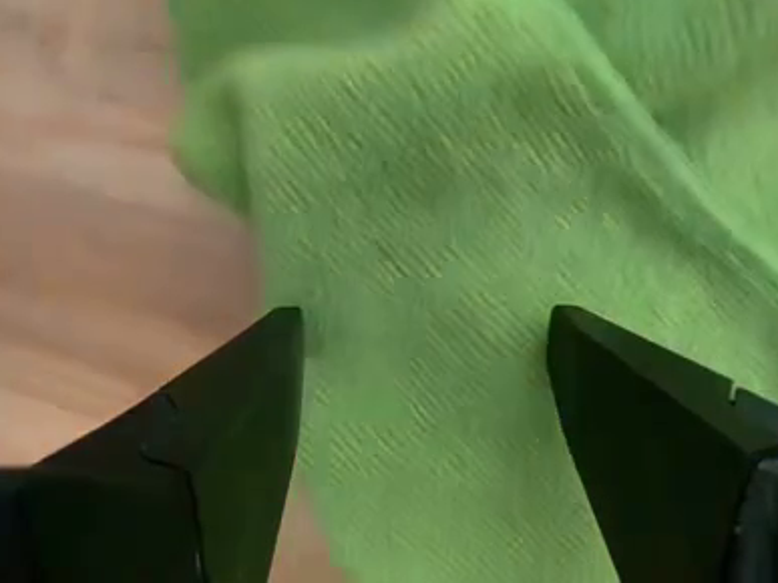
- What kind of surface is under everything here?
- It is a light reddish-brown surface that looks like wood.
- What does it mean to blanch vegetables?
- Boil them briefly, then cool them in ice water.
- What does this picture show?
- A crumpled green cloth lies on a wooden surface, with two dark gripper jaws reaching in over it from the bottom corners.
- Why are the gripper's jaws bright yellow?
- They aren't yellow; they're dark, nearly black.
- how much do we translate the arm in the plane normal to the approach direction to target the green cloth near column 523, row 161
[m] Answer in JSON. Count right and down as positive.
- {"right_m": 0.017, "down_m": -0.024}
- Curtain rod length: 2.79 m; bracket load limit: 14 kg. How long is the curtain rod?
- The curtain rod is 2.79 m long.
